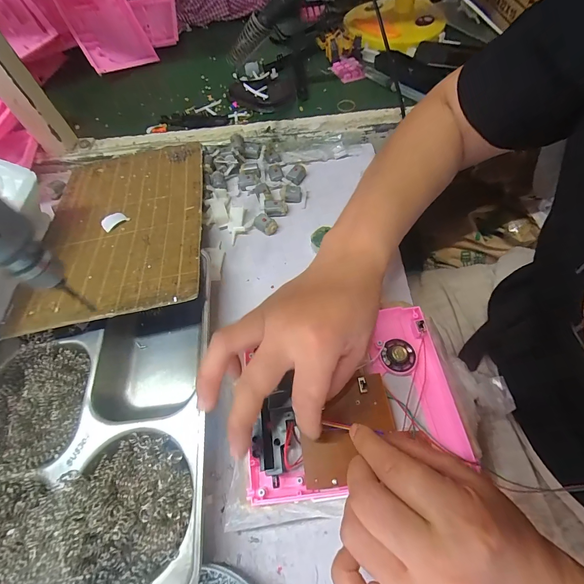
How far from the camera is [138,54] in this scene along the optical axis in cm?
62.0

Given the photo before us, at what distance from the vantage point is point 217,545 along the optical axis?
10.12 inches

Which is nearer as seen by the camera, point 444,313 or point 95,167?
point 444,313

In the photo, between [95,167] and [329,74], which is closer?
[95,167]

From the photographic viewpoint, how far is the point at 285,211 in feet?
1.336

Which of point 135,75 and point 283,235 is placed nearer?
point 283,235

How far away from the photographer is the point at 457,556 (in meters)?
0.155

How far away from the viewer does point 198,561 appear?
0.720ft

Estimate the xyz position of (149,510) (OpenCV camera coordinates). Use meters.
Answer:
(-0.103, 0.157, 0.235)

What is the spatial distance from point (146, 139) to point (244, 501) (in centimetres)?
50.5

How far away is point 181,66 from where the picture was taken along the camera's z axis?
625 mm

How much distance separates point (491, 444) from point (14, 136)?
740 mm

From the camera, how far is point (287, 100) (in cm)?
52.0

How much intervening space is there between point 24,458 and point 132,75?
0.682m

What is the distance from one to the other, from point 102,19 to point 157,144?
34.8 centimetres

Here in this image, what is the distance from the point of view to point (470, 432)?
0.254 meters

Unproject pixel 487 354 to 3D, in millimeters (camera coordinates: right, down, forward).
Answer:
(209, 65, 346)

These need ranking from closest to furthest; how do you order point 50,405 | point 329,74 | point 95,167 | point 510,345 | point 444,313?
point 50,405, point 510,345, point 444,313, point 95,167, point 329,74

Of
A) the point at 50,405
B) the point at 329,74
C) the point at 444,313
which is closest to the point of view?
the point at 50,405

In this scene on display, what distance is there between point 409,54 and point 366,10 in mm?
164

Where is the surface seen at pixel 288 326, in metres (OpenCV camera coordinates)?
(-0.002, 0.022, 0.205)

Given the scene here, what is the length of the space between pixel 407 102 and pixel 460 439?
48.0 centimetres

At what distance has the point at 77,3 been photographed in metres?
0.553
